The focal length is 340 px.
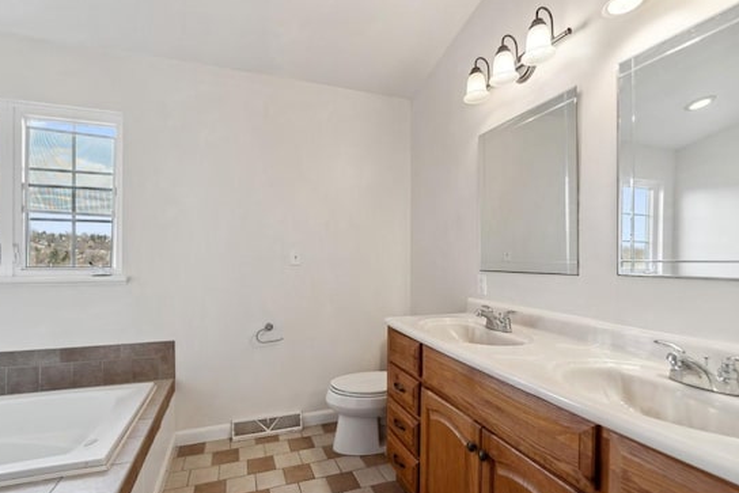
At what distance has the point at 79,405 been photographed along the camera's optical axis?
1.69 meters

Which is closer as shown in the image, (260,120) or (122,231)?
(122,231)

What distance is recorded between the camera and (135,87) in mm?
1997

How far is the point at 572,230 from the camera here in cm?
143

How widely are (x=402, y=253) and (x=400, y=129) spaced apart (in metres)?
0.97

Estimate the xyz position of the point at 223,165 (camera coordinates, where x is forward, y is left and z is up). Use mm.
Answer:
(2174, 964, 530)

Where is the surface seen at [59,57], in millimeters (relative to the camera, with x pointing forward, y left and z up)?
(1856, 1774, 1073)

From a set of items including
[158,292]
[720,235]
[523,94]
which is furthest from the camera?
[158,292]

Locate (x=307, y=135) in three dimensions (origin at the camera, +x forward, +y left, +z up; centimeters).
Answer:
(240, 45, 78)

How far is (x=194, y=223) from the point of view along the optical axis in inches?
82.6

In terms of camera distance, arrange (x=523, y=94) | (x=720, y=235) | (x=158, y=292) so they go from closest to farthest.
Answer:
(x=720, y=235) < (x=523, y=94) < (x=158, y=292)

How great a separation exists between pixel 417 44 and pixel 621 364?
2076mm

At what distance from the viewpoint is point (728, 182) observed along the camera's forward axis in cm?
100

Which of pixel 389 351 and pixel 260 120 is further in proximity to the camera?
pixel 260 120

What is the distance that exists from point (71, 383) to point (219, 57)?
7.00 ft

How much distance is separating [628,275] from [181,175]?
231 centimetres

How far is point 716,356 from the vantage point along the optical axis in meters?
0.98

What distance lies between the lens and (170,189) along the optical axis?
2046 millimetres

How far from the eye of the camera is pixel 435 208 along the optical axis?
2.36 m

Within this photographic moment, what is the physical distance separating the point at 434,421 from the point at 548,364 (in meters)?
0.56

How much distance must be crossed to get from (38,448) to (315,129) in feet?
7.97

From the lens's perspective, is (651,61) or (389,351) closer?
(651,61)

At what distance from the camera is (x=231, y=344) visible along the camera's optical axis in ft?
7.10
